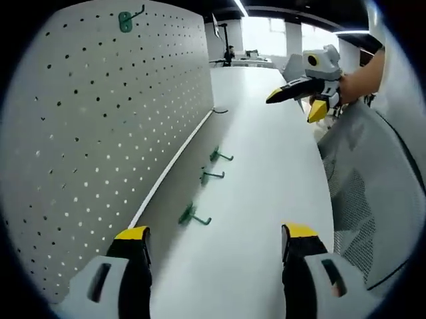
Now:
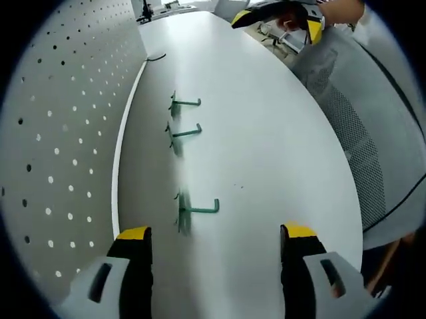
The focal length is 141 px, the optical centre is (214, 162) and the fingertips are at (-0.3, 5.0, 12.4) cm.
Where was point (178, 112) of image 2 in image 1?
[215, 160]
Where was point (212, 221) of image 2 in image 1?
[202, 229]
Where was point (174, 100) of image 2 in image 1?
[216, 151]
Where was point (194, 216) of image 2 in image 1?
[192, 221]
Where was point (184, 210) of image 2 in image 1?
[188, 214]
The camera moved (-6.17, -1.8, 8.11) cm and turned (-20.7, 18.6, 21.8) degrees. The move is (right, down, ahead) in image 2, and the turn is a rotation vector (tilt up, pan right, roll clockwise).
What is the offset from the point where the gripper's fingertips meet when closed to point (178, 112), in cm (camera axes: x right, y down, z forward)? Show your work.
Match in image 1: (215, 160)
Lens distortion: too large to triangulate
Depth ≈ 19.5 cm
Right of the camera ≈ -5.3 cm
Down from the camera ≈ -7.4 cm
Offset = (right, down, depth) - fingertips = (-5.3, -7.4, 19.5) - (-0.3, 5.0, 12.4) = (-5.0, -12.4, 7.1) cm
Is that point where the fingertips would close? no
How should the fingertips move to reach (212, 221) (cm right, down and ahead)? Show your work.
Match in image 1: (202, 229)
Lens distortion: small
Without the rotation = (202, 229) rotated by (20.7, -18.6, -21.8) degrees = (173, 184)
Parallax in x = 173 - 212 = -39 px
Pixels from centre = 173 - 214 = -41 px
Depth = (focal length × move right - pixels from centre × move ahead) / parallax = (141 × (-6.17) - (-41) × 8.11) / (-39) = (-869.97 - (-332.51)) / (-39) = -537.46 / (-39) = 13.8 cm
Right of the camera ≈ -0.3 cm
Down from the camera ≈ 6.2 cm
Offset = (right, down, depth) - fingertips = (-0.3, 6.2, 13.8) - (-0.3, 5.0, 12.4) = (0.0, 1.2, 1.4) cm
Is that point where the fingertips would close? maybe
